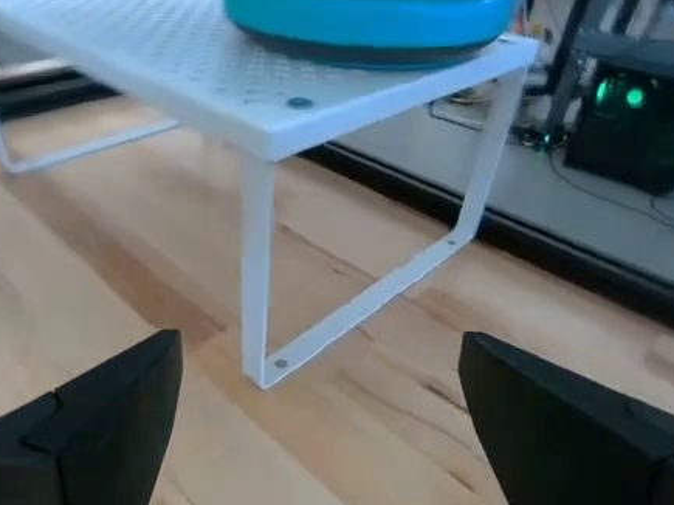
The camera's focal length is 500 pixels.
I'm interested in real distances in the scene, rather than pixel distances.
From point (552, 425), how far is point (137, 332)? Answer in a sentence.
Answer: The distance separating point (552, 425) and point (137, 332) is roughly 0.235 metres.
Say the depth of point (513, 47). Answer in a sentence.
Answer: Point (513, 47) has a depth from the camera of 0.286 metres.
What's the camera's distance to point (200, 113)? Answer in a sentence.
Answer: In this image, the depth of point (200, 113) is roughly 0.183 metres.
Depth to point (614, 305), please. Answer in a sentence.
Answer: Point (614, 305) appears at a camera distance of 0.338 metres.
